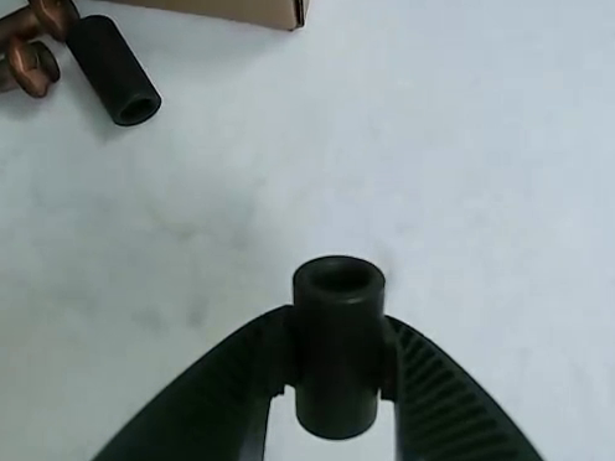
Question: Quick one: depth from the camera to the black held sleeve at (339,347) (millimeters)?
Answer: 122 millimeters

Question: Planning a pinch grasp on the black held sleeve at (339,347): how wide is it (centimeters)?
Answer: 2.1 centimeters

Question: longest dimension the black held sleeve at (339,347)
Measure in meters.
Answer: 0.044 meters

